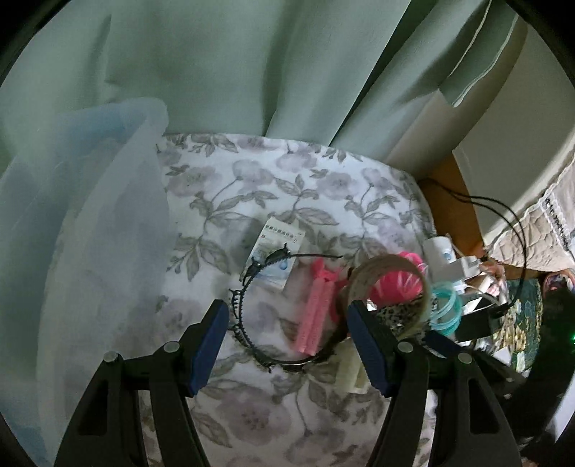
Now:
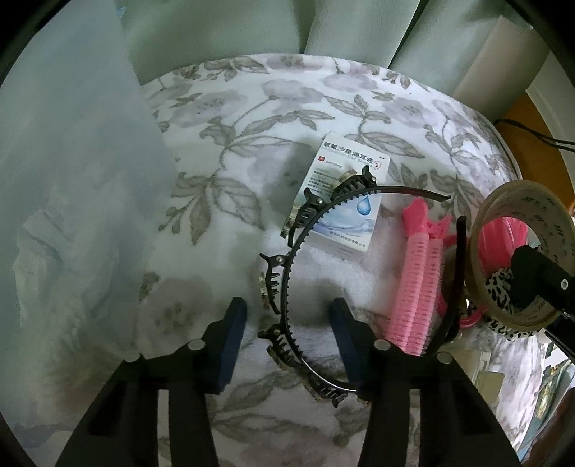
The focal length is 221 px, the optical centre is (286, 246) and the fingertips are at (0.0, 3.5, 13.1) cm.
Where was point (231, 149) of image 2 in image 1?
[211, 220]
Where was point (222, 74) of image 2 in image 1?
[204, 148]
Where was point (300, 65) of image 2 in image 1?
[261, 146]
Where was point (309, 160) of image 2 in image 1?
[258, 231]
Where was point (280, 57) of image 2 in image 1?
[248, 138]
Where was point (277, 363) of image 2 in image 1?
[237, 343]
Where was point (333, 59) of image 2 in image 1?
[286, 142]
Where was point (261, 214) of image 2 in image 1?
[228, 265]
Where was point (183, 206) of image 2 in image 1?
[182, 256]
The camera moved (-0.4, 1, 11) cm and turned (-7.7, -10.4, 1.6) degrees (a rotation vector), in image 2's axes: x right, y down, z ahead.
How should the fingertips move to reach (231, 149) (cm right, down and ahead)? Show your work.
Match in image 1: (211, 220)
Lens distortion: too large to triangulate
Estimated depth ≈ 15.6 cm
Right of the camera ≈ -4.2 cm
Down from the camera ≈ -7.6 cm
From the fingertips = (right, down, depth) - fingertips = (-4.2, -7.6, 15.6) - (0.0, 3.5, 13.1) = (-4.2, -11.1, 2.5) cm
Between the fingers? no
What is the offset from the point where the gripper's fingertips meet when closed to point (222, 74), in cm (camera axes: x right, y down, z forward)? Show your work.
Match in image 1: (204, 148)
Lens distortion: too large to triangulate
Estimated depth ≈ 19.4 cm
Right of the camera ≈ -7.5 cm
Down from the camera ≈ -20.3 cm
From the fingertips = (right, down, depth) - fingertips = (-7.5, -20.3, 19.4) - (0.0, 3.5, 13.1) = (-7.5, -23.8, 6.3) cm
Between the fingers? no
